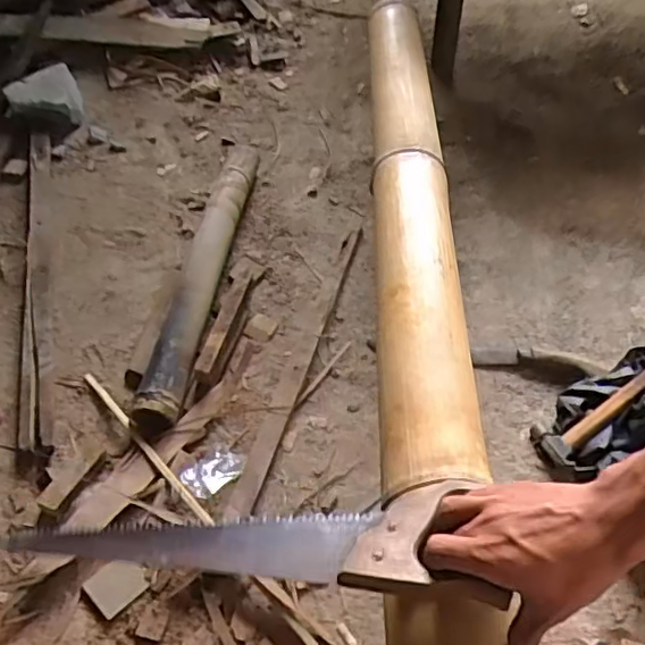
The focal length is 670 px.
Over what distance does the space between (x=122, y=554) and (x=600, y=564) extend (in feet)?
1.107

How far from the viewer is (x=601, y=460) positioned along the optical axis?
894 mm

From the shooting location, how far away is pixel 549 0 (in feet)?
5.780

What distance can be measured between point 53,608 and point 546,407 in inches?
27.58

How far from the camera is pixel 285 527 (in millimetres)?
502

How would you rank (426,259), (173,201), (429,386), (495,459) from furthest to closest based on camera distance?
1. (173,201)
2. (495,459)
3. (426,259)
4. (429,386)

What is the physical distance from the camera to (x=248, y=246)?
114.5 cm

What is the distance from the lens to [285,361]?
1.008 metres

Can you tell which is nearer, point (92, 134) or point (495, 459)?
point (495, 459)

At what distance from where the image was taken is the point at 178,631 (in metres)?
0.779

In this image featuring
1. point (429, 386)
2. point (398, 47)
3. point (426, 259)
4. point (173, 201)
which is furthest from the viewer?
point (173, 201)

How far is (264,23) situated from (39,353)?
94.0 cm

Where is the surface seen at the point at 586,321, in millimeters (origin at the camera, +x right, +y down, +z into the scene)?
(429, -1, 1085)

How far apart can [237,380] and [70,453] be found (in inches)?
9.83

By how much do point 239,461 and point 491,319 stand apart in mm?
461

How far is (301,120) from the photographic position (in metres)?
1.323

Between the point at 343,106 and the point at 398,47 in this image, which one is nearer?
the point at 398,47

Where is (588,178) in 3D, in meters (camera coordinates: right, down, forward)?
(0.531, -0.287, 1.333)

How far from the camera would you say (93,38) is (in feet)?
4.280

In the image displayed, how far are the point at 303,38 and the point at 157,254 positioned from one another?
0.706 meters

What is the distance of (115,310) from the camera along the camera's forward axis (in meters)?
1.024

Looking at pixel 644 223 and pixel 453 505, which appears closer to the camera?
pixel 453 505

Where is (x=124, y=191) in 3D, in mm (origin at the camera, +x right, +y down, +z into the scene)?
(-348, -230, 1173)
